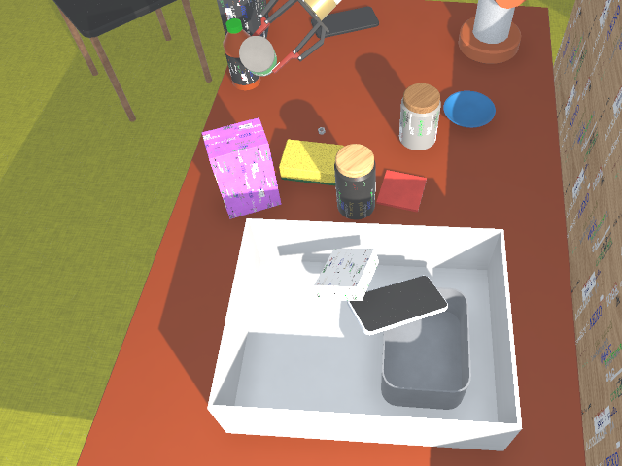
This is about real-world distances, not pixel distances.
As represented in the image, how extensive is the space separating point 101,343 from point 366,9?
53.34 inches

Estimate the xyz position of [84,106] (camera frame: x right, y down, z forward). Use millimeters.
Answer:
(-994, -557, 2599)

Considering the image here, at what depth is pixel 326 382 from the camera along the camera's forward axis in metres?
0.876

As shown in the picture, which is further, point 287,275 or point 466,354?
point 287,275

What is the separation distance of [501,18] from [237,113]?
586 mm

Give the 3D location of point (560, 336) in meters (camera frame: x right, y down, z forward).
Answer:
(0.394, 0.164, 0.886)

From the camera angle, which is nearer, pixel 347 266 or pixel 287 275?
pixel 347 266

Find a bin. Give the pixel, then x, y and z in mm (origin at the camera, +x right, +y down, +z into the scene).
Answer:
[429,358], at (183, 195, 879)

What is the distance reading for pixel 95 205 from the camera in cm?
228.2

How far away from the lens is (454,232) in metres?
0.876

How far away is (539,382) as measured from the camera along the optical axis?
84.8 cm

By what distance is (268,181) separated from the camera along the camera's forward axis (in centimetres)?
101.1

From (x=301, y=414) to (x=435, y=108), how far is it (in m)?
0.599

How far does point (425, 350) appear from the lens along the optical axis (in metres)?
0.887

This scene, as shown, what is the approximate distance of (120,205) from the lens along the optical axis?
2.272 m

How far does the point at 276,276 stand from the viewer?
988 millimetres

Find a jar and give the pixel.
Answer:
(355, 181)

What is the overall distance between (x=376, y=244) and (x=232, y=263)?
0.259 m

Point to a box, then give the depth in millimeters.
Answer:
(243, 167), 965 millimeters
